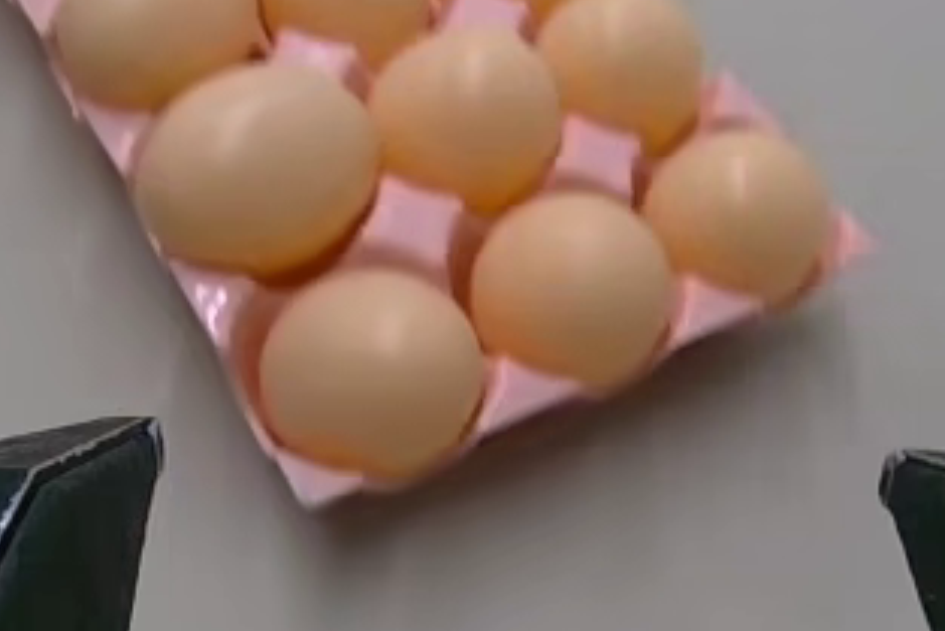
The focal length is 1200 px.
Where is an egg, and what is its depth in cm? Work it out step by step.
Position in the image: (255, 173)
Opposite edges: (150, 225), (366, 117)
Size in the image = √((366 - 150)² + (225 - 117)²) = 241 px
Actual size ≈ 4.7 cm
Depth = focal length · actual size / size in the image = 1200 · 4.7 / 241 = 23.4 cm
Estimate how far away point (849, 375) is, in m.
0.259
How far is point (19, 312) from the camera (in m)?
0.253
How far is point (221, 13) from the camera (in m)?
0.250
